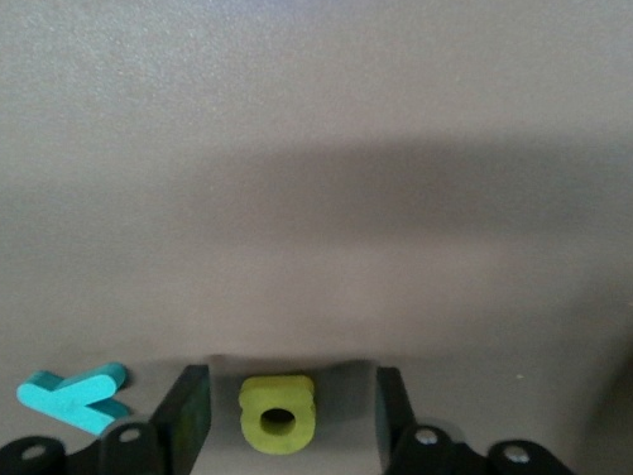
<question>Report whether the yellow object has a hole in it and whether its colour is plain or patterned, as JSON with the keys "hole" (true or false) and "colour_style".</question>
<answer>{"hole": true, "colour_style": "plain"}</answer>
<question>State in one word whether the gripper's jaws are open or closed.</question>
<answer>Open</answer>
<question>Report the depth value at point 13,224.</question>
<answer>15.7 cm</answer>
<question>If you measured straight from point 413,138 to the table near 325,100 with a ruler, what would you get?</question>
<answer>2.9 cm</answer>
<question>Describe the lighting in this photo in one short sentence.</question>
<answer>The lighting is dim, with soft shadows across the surface.</answer>
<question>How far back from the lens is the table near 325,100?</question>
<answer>14.3 cm</answer>
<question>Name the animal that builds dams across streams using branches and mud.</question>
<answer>The beaver</answer>
